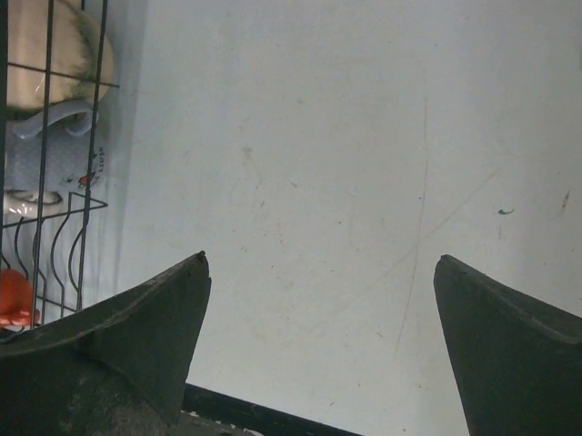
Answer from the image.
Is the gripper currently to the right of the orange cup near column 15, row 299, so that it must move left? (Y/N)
Y

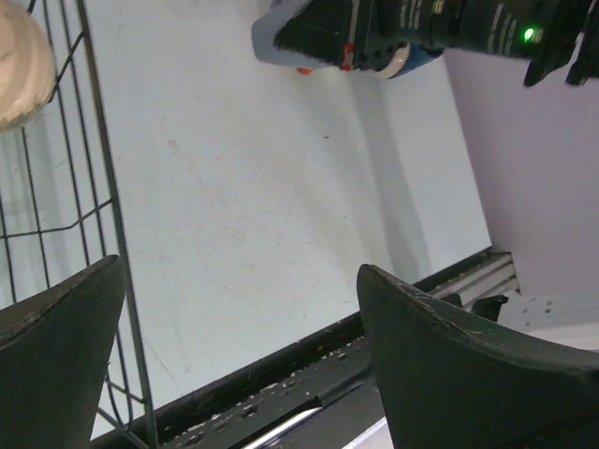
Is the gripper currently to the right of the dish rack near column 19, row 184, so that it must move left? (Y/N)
Y

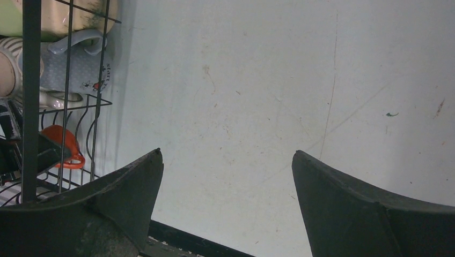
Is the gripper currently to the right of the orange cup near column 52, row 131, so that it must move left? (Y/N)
Y

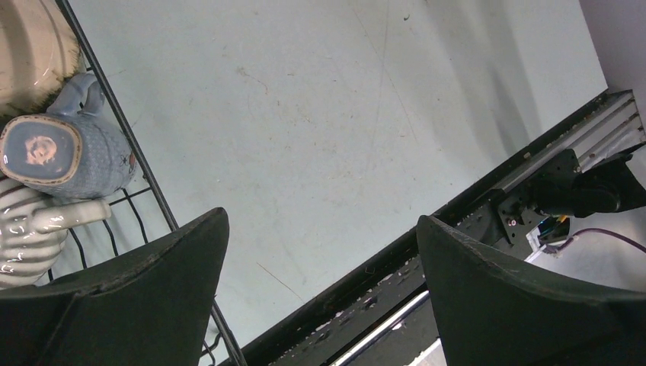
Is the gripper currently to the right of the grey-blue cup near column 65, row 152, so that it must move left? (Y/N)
Y

